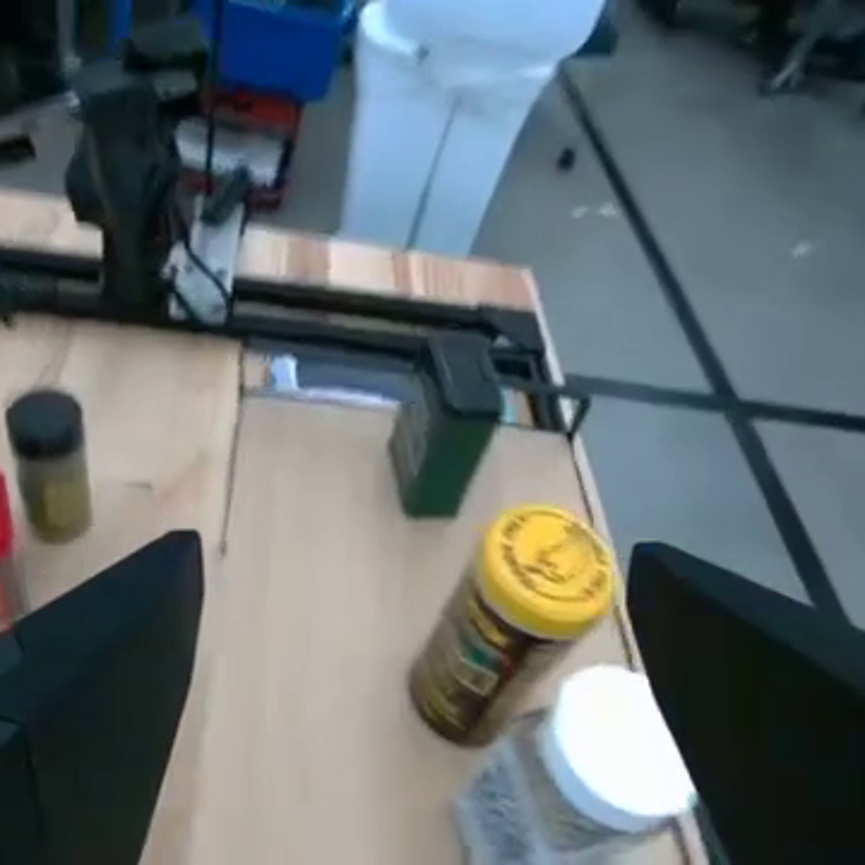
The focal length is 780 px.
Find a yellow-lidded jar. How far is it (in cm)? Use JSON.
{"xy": [527, 604], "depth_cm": 25.4}
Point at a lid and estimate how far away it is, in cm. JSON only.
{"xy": [549, 563], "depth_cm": 26.4}
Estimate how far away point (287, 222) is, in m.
2.097
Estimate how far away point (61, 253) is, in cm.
71.4
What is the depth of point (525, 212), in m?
2.462
